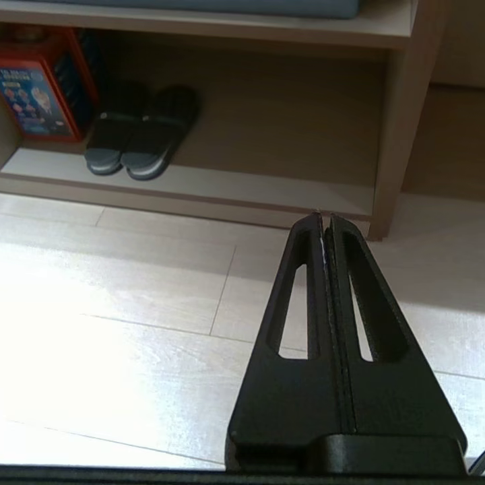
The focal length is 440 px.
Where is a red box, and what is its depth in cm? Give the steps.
Position in the image: (31, 68)
Edges: (6, 105), (79, 74)
Apparent span = sqrt((79 - 6)^2 + (105 - 74)^2) = 79 px
Real span: about 15.9 cm
Depth = focal length * real span / apparent span = 440 * 15.9 / 79 = 88.6 cm
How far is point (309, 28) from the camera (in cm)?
56.1
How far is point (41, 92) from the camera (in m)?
0.86
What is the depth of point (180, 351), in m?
0.77
